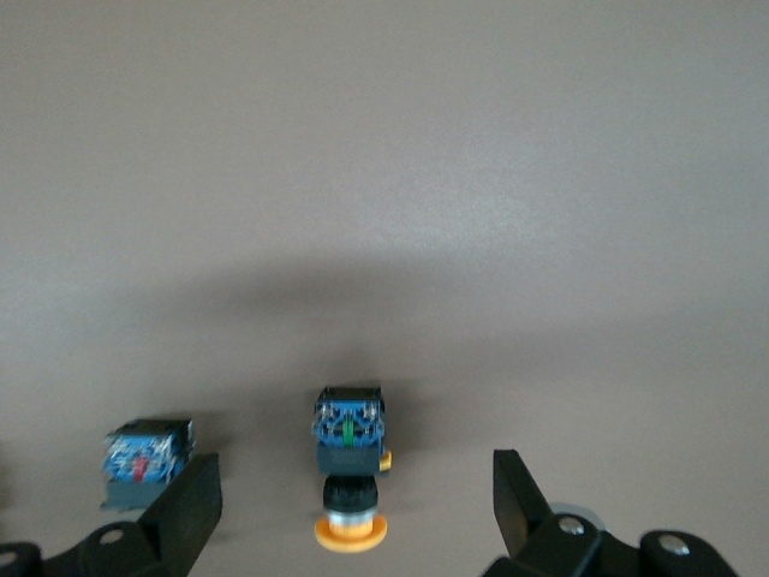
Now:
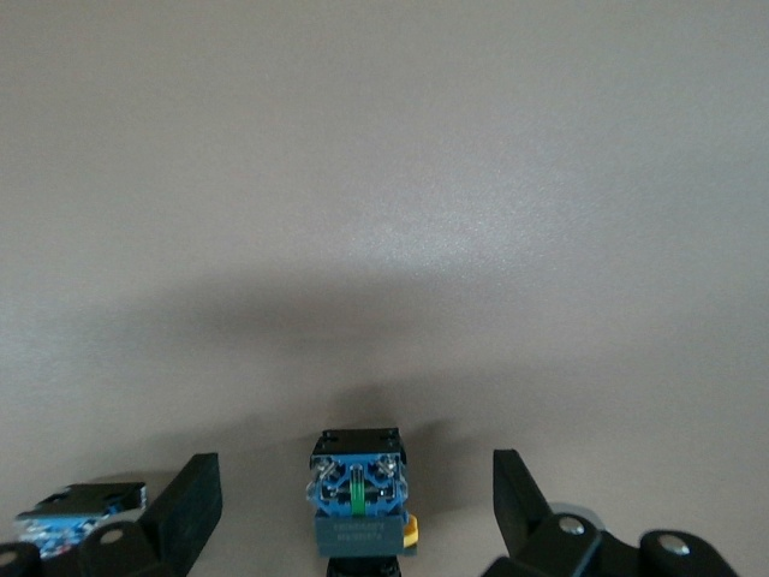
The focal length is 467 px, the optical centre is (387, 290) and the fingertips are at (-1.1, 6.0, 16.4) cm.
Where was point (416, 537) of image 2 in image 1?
[389, 465]
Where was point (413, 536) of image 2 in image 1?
[387, 464]
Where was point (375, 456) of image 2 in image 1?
[362, 404]
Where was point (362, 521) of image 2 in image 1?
[350, 450]
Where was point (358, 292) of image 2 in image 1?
[358, 276]
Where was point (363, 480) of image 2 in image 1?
[352, 421]
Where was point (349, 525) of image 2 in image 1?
[341, 453]
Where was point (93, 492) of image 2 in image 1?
[154, 423]
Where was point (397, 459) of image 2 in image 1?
[377, 408]
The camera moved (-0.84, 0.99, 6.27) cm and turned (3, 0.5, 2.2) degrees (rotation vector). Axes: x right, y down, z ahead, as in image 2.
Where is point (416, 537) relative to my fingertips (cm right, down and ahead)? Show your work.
Same point in image 1: (389, 465)
Lens distortion: small
With the camera's turn undone = (389, 465) rotated by (-3, -0.5, -2.2) degrees = (392, 493)
Parallax in y = 493 − 537 = -44 px
Pixels from centre = 493 − 290 = 203 px
Depth = (focal length × move down − pixels from centre × move ahead) / parallax = (467 × 0.99 − 203 × 6.27) / (-44) = (462.33 − 1272.81) / (-44) = -810.48 / (-44) = 18.4 cm
Right of the camera ≈ 1.2 cm
Down from the camera ≈ 9.9 cm
Offset = (right, down, depth) − fingertips = (1.2, 9.9, 18.4) − (-1.1, 6.0, 16.4) = (2.3, 3.9, 2.0) cm
Between the fingers? no
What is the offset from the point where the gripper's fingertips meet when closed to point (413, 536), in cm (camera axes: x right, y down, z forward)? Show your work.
Same point in image 1: (387, 464)
Lens distortion: small
With the camera's turn undone = (387, 464) rotated by (-3, -0.5, -2.2) degrees = (390, 492)
Parallax in y = 492 − 536 = -44 px
Pixels from centre = 492 − 290 = 202 px
Depth = (focal length × move down − pixels from centre × move ahead) / parallax = (467 × 0.99 − 202 × 6.27) / (-44) = (462.33 − 1266.54) / (-44) = -804.21 / (-44) = 18.3 cm
Right of the camera = (x − centre x) × depth / focal length = (413 − 387) × 18.3 / 467 = 1.0 cm
Down from the camera = (y − centre y) × depth / focal length = (536 − 290) × 18.3 / 467 = 9.6 cm
Offset = (right, down, depth) − fingertips = (1.0, 9.6, 18.3) − (-1.1, 6.0, 16.4) = (2.1, 3.6, 1.9) cm
Between the fingers? no
